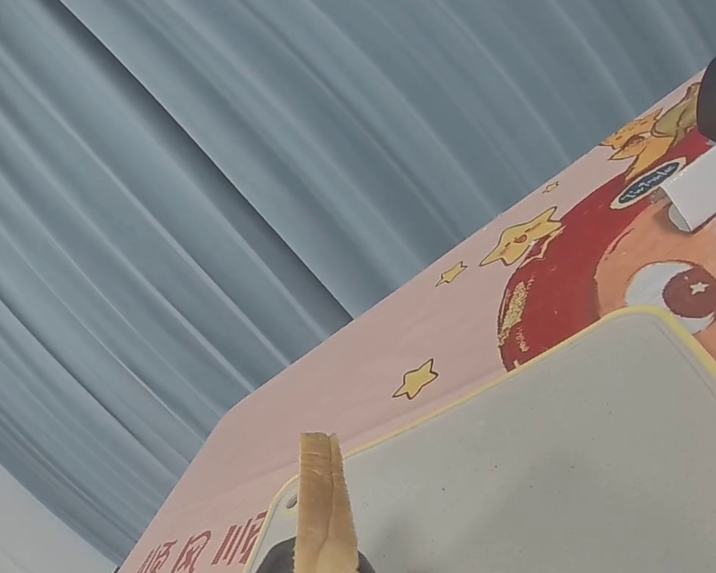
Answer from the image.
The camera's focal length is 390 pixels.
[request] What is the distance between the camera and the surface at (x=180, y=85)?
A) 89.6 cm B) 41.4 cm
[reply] A
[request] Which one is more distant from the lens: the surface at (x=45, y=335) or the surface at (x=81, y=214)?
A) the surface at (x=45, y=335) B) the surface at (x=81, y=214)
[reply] A
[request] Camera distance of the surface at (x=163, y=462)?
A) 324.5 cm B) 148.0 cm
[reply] B
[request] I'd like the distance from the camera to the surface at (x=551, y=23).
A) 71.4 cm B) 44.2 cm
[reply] A
